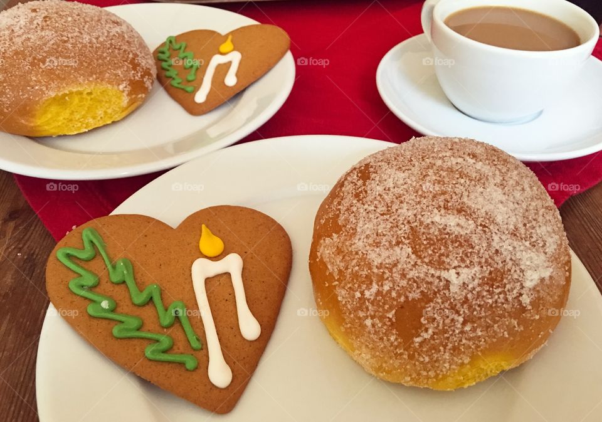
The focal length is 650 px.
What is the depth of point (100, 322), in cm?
23.5
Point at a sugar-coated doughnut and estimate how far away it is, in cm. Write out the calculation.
Pixel: (439, 263)
Endpoints: (311, 253), (569, 272)
Span in the image = √((569 - 311)² + (272 - 253)²) = 259 px
Real span ≈ 8.8 cm
Depth = focal length × real span / span in the image = 650 × 8.8 / 259 = 22.1 cm
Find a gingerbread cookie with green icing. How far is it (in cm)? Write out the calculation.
Pixel: (176, 296)
Endpoints: (46, 277), (278, 311)
Span in the image = √((278 - 46)² + (311 - 277)²) = 234 px
Real span ≈ 8.9 cm
Depth = focal length × real span / span in the image = 650 × 8.9 / 234 = 24.7 cm
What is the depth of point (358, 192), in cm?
24.0
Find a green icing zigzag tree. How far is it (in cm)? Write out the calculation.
Pixel: (137, 297)
Endpoints: (64, 247), (197, 365)
Span in the image = √((197 - 64)² + (365 - 247)²) = 178 px
Real span ≈ 6.6 cm
Depth = focal length × real span / span in the image = 650 × 6.6 / 178 = 24.1 cm
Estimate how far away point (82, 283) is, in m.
0.24
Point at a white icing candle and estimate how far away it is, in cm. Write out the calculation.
Pixel: (209, 323)
Endpoints: (220, 259), (225, 387)
Span in the image = √((225 - 220)² + (387 - 259)²) = 128 px
Real span ≈ 4.8 cm
Depth = focal length × real span / span in the image = 650 × 4.8 / 128 = 24.4 cm
